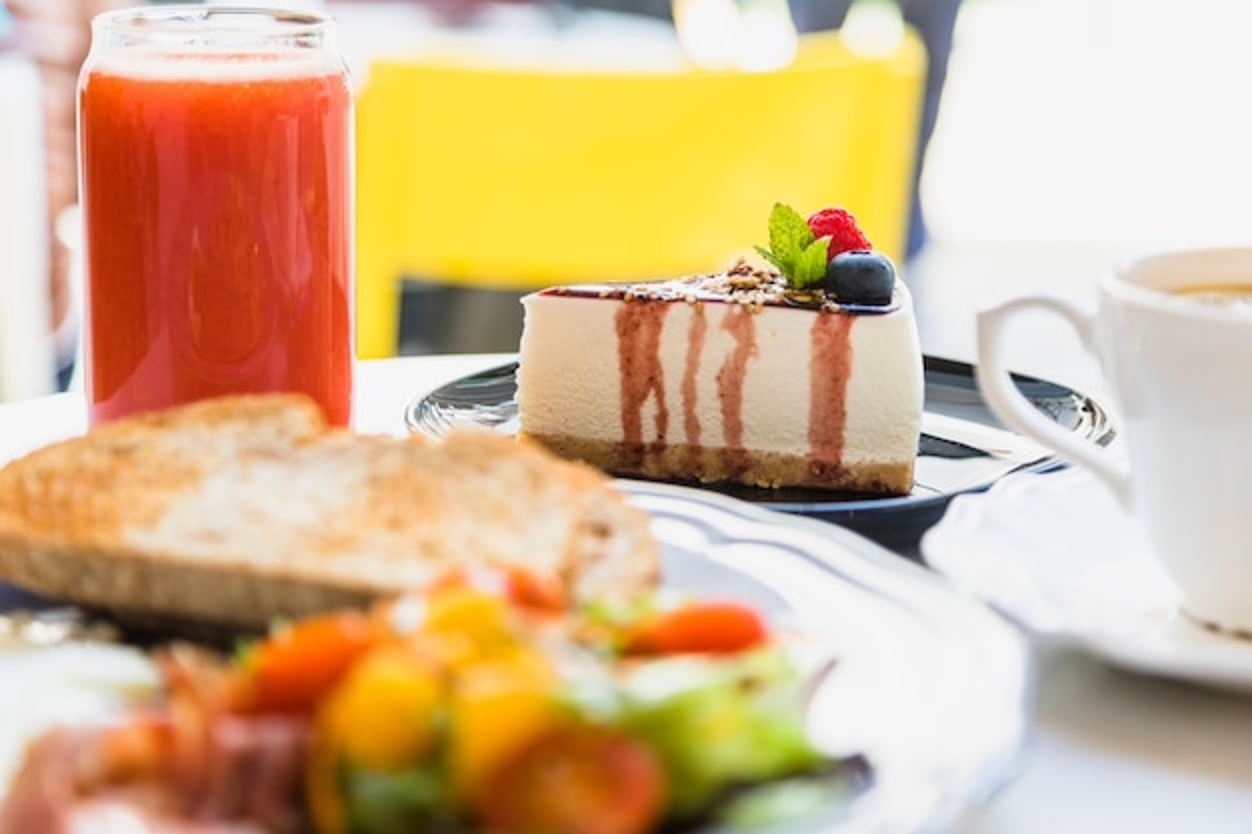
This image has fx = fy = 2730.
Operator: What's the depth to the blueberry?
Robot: 28.8 inches
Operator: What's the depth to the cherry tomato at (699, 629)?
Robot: 19.7 inches
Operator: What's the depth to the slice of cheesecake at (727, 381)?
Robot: 29.4 inches
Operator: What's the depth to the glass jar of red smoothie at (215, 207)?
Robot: 26.6 inches
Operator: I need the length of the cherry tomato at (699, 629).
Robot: 1.0 inches
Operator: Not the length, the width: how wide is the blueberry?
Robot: 0.7 inches
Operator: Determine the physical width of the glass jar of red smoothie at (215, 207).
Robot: 2.6 inches
